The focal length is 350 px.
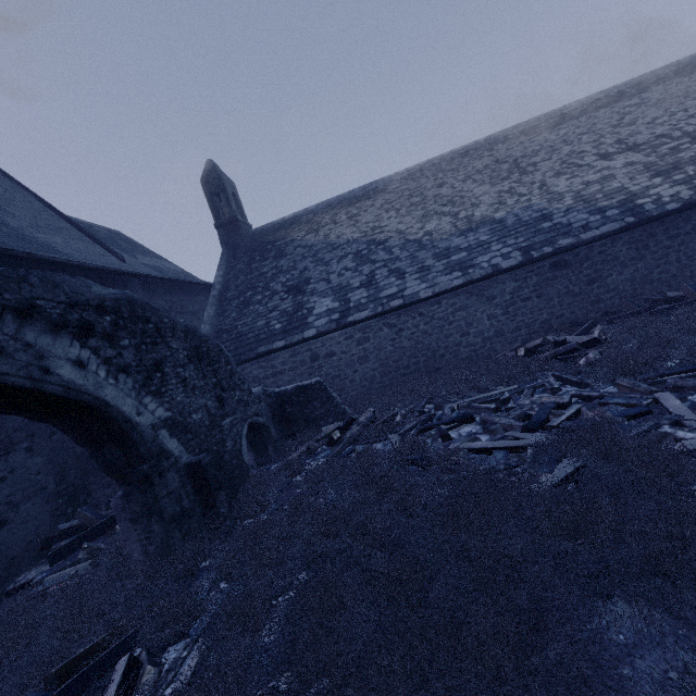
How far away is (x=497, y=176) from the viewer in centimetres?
1424

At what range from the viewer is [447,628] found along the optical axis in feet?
9.06

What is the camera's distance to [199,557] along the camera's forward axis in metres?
5.11

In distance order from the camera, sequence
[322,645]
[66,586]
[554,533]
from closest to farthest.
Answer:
[322,645], [554,533], [66,586]

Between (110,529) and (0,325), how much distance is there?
5.50 meters

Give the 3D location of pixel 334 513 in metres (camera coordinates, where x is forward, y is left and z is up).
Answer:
(4.77, 0.19, -2.27)

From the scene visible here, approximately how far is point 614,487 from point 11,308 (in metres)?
6.88

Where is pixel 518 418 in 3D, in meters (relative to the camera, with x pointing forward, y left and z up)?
(6.43, -3.14, -1.30)

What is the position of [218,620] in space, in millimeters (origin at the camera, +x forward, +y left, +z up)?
(3658, 1366, -2864)

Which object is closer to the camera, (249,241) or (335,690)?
(335,690)

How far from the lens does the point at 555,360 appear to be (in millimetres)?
8852

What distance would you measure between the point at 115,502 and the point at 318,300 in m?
8.91

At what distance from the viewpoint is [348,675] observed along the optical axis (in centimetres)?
267

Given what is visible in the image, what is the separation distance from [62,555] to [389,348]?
31.1 ft

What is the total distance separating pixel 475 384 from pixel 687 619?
6805mm

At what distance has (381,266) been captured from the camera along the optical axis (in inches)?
506

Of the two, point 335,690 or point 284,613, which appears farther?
point 284,613

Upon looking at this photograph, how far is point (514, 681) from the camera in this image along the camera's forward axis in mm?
2289

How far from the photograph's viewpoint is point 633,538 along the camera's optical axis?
293 cm

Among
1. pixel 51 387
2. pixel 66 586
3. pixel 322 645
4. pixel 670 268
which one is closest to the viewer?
pixel 322 645

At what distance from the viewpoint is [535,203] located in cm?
1230

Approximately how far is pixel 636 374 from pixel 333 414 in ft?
21.7

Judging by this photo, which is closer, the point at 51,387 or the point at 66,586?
the point at 51,387
